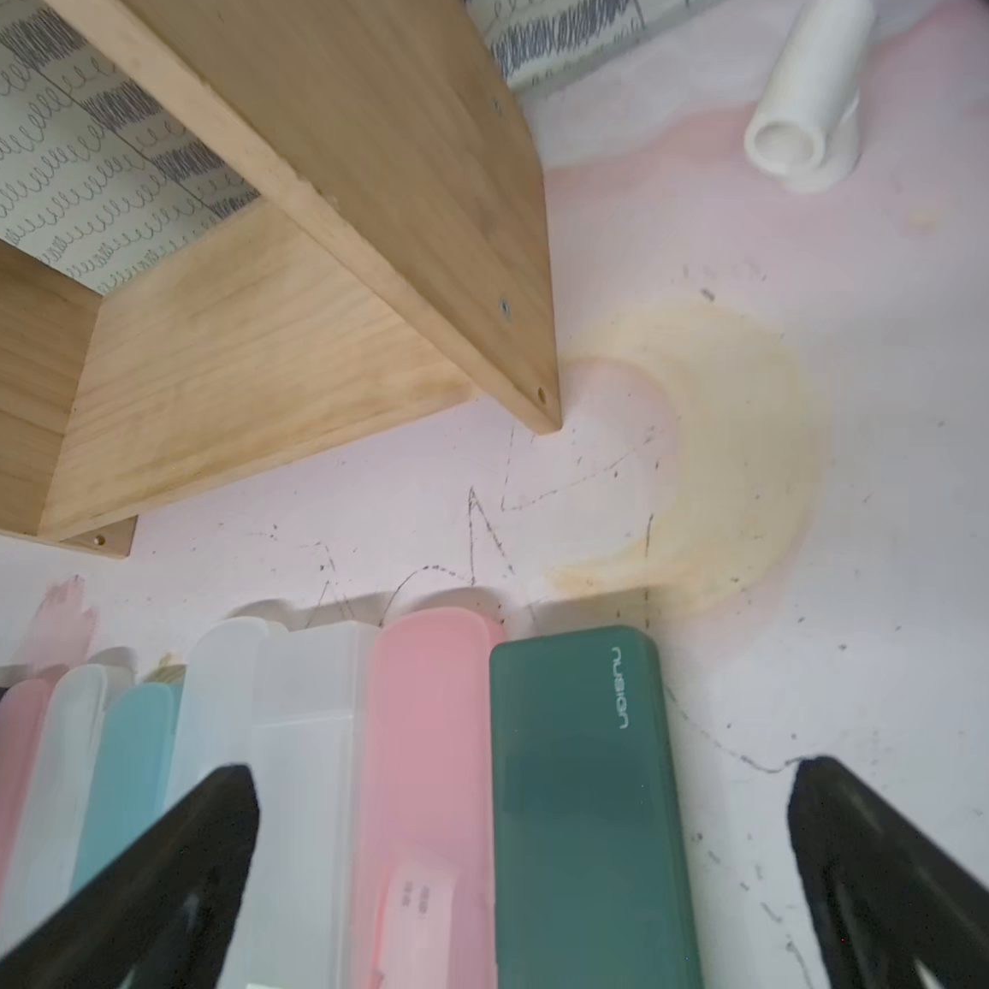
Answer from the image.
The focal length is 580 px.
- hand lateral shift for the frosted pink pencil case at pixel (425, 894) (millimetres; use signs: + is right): -41
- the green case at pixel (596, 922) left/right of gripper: right
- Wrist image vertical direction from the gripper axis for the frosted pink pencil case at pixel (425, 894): down
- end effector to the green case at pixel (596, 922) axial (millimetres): 54
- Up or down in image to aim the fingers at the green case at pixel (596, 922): down
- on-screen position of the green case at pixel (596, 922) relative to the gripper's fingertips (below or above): below
